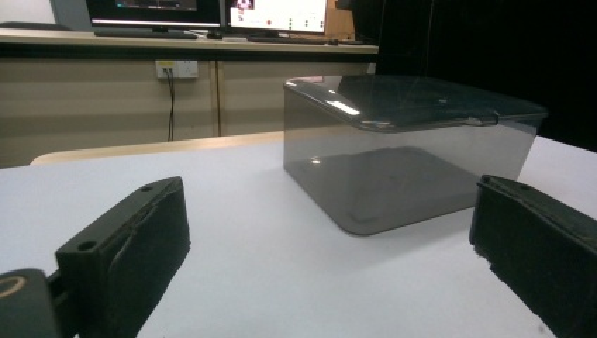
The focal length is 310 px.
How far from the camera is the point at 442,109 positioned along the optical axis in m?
0.254

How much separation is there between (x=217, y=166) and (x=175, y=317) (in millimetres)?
206

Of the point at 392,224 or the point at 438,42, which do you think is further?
the point at 438,42

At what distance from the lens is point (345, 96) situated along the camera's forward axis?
0.909ft

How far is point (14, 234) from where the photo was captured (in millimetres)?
239

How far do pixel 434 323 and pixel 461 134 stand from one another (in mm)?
154

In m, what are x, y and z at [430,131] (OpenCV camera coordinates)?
(0.105, -0.030, 0.244)

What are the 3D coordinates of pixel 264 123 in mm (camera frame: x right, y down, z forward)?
(-191, -253, 1670)

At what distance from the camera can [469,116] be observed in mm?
253

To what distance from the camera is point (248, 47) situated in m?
1.160

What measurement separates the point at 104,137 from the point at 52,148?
192 millimetres

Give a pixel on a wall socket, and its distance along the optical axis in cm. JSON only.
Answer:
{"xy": [176, 68], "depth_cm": 130.5}

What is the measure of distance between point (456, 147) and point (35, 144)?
151.4cm

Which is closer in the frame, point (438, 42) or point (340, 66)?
point (438, 42)

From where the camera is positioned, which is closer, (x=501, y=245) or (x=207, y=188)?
(x=501, y=245)

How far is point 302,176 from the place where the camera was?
327 mm

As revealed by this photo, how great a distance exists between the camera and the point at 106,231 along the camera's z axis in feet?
0.202

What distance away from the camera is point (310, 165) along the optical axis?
305mm
